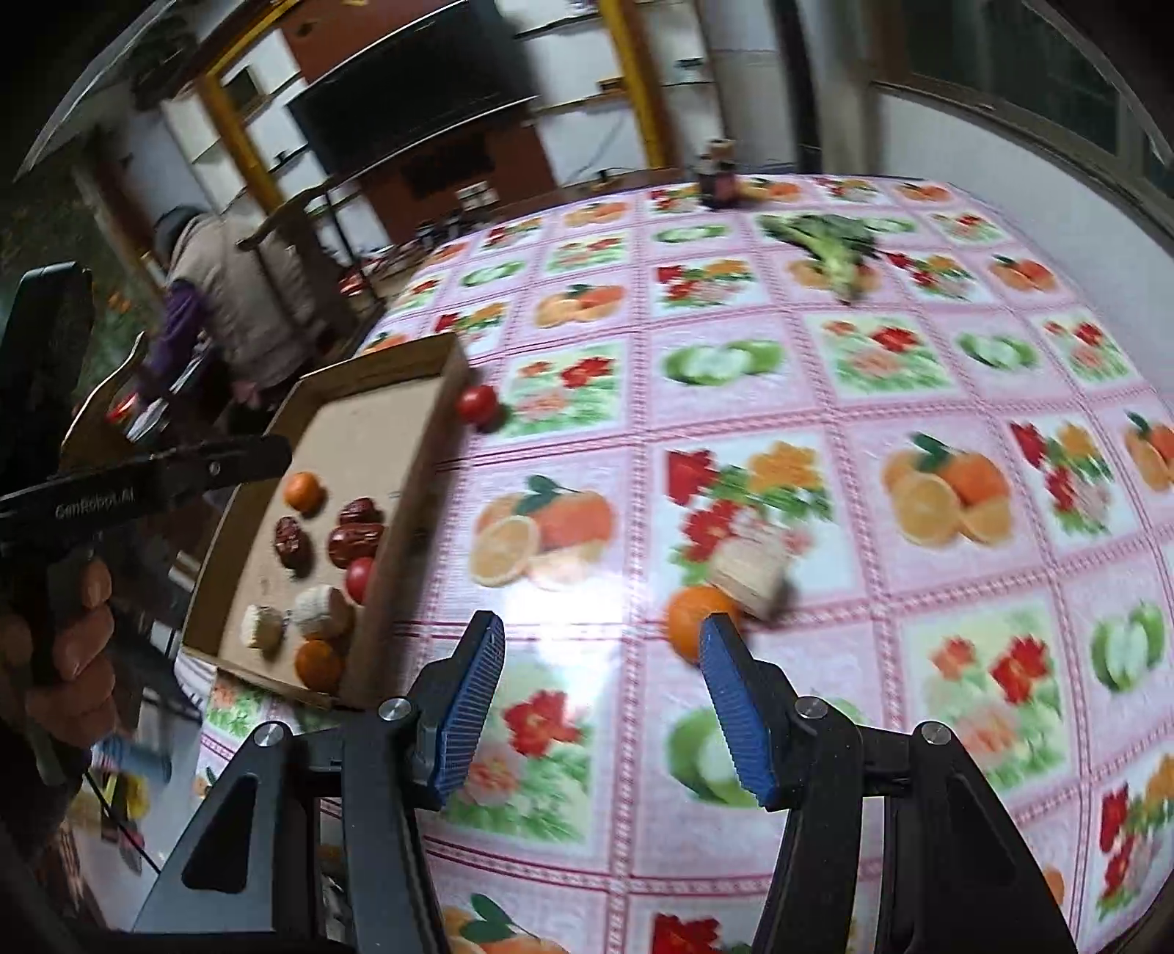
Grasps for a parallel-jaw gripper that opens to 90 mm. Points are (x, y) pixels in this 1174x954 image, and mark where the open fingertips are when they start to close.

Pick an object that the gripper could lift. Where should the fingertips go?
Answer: [[475, 448], [498, 382]]

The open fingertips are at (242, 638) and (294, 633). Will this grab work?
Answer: Yes

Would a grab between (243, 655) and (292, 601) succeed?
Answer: Yes

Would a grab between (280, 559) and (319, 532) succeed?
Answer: Yes

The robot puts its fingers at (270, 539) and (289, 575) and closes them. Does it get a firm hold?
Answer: No

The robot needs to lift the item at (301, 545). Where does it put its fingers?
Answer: [[271, 553], [331, 528]]

